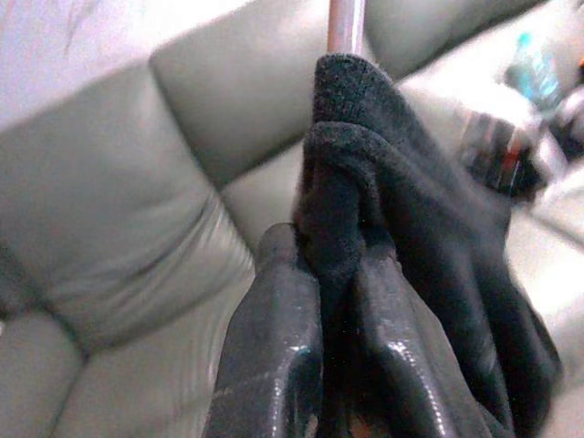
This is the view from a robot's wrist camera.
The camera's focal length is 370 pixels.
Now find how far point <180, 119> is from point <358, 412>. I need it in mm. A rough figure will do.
933 mm
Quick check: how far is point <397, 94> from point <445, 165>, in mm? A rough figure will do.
33 mm
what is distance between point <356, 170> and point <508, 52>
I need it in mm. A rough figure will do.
1071 mm
